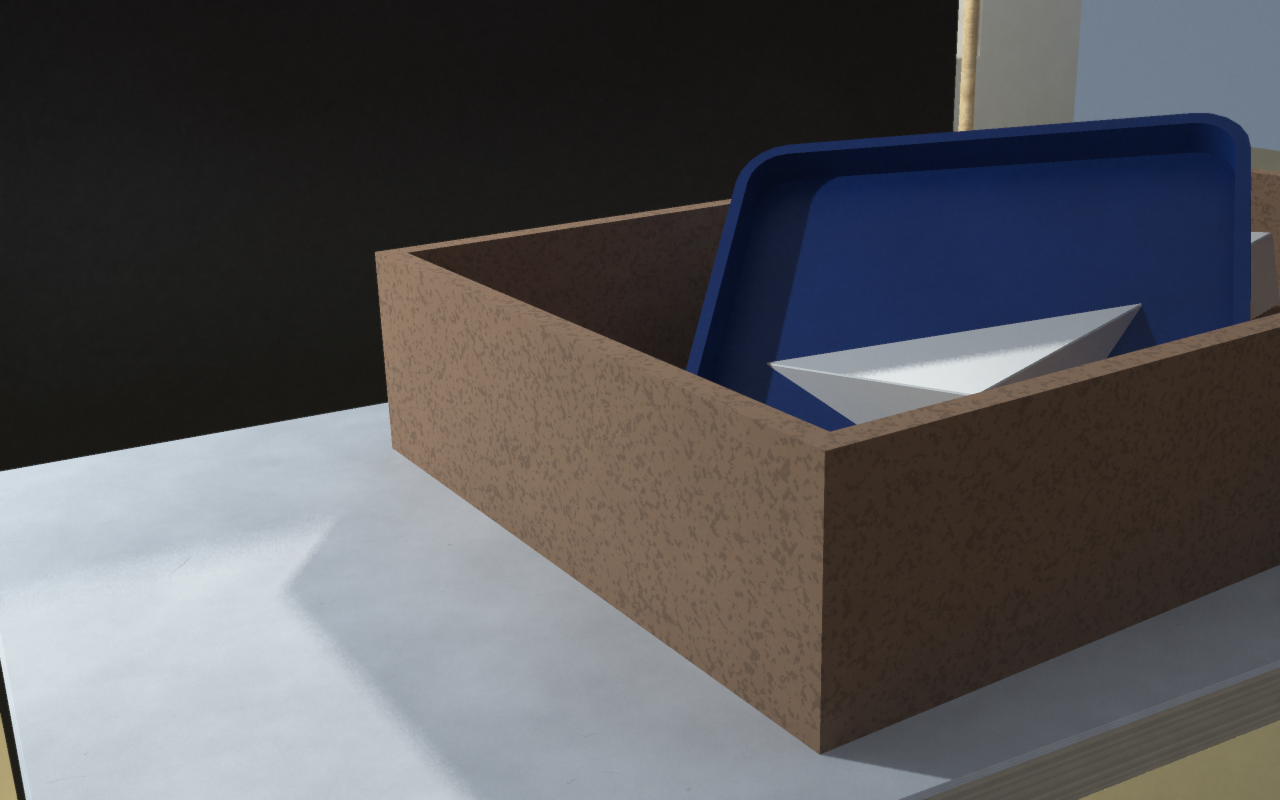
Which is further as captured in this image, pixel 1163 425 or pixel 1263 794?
pixel 1263 794

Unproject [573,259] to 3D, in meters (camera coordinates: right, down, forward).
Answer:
(-0.041, -0.086, 0.855)

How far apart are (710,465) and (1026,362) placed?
0.236 metres

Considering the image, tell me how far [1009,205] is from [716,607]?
1.217ft

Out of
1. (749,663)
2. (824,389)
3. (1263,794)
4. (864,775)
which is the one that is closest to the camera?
(864,775)

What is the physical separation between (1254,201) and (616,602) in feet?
1.975

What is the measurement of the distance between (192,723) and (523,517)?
202mm

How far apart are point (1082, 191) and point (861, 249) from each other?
129 mm

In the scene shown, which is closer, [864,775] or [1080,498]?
[864,775]

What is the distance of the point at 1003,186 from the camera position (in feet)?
2.696

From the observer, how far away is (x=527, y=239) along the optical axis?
2.736 ft

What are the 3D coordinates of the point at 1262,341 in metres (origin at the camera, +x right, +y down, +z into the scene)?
(0.268, -0.025, 0.601)

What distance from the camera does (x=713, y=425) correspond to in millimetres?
533

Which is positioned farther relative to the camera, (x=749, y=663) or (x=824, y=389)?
(x=824, y=389)

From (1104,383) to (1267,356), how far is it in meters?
0.106

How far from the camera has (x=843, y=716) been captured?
0.517m

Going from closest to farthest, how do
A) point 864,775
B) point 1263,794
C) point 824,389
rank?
point 864,775 < point 824,389 < point 1263,794

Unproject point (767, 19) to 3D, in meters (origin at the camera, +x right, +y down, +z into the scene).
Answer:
(0.116, -0.346, 1.267)

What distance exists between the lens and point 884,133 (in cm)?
136.2

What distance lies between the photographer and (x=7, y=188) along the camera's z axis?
1012 millimetres

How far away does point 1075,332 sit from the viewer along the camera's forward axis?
28.51 inches

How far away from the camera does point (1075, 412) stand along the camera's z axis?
1.786 ft

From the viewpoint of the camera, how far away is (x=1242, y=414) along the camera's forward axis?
1.990 feet
